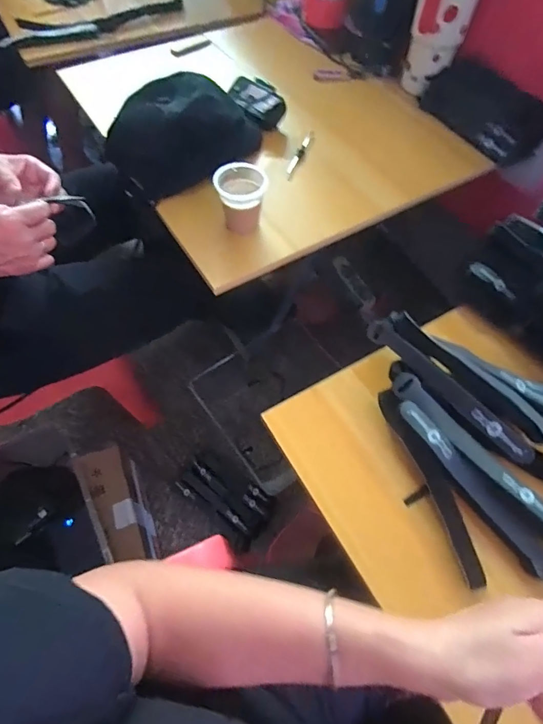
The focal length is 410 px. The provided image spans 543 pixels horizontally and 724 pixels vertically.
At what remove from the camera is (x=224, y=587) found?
0.29 metres

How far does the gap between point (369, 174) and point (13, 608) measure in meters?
0.84

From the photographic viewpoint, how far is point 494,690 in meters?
0.23

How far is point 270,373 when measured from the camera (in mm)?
1038

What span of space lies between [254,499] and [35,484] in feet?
1.35

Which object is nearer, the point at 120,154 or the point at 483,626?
the point at 483,626

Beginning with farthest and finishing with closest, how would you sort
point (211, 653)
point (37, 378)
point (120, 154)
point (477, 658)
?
point (37, 378)
point (120, 154)
point (211, 653)
point (477, 658)

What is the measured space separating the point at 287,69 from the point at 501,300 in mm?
683

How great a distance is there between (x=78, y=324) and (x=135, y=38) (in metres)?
0.93

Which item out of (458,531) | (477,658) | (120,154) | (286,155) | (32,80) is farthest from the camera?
(32,80)

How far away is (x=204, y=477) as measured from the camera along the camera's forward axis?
88.9 cm

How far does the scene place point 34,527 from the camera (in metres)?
0.70

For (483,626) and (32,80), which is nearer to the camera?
(483,626)

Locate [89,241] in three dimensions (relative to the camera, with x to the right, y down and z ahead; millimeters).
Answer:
(-278, -185, 625)

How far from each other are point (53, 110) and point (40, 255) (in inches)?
53.74

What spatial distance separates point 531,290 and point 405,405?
22.6cm

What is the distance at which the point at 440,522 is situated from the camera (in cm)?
40.5

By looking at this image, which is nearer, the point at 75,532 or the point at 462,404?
the point at 462,404

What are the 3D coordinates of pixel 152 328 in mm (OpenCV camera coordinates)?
(-213, -59, 729)

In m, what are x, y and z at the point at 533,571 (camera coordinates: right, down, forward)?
(0.245, 0.196, 0.381)

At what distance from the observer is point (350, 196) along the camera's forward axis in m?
0.77

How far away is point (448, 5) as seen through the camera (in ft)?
2.31

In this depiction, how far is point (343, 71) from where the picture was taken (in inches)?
33.58
